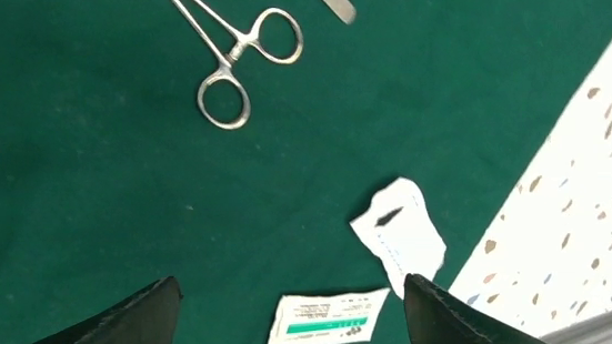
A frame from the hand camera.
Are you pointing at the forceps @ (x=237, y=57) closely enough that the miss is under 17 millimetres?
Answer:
no
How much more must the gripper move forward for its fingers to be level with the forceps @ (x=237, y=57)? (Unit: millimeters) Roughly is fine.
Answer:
114 millimetres
